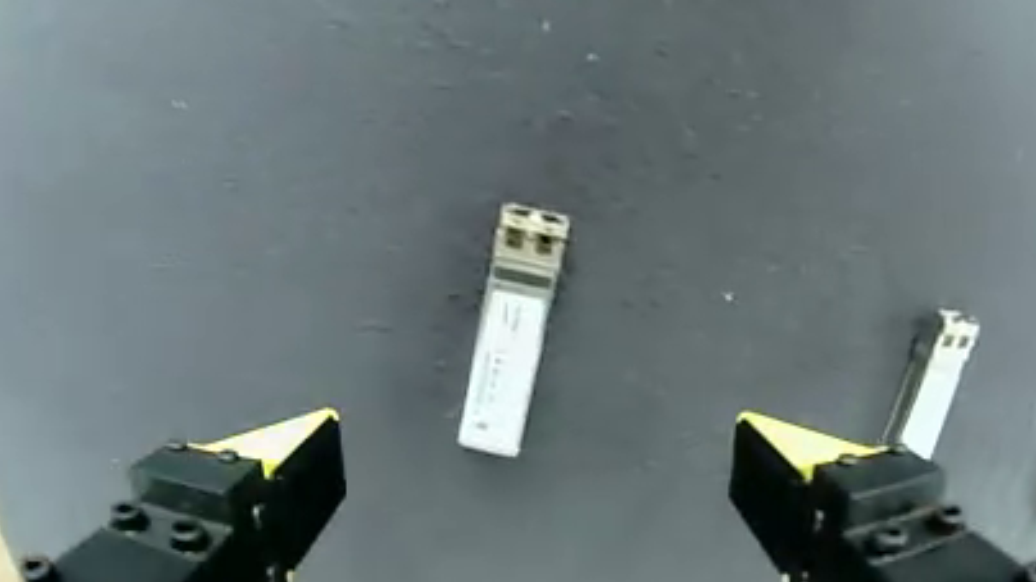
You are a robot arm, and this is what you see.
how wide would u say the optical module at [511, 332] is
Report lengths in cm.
I'd estimate 1.4 centimetres.
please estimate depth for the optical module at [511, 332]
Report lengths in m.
Estimated at 0.114 metres.
